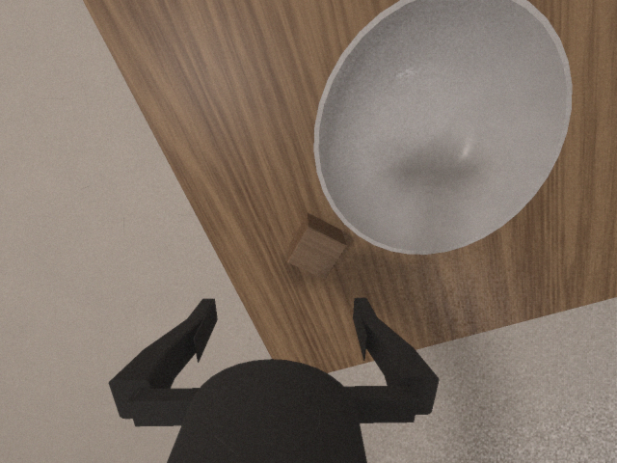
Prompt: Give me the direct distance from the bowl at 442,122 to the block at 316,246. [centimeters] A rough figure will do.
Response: ~14 cm.

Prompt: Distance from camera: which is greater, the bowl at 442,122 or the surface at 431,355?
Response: The surface at 431,355.

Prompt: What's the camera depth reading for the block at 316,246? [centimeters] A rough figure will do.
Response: ~22 cm.

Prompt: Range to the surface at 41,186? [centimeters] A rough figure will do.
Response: ~23 cm.

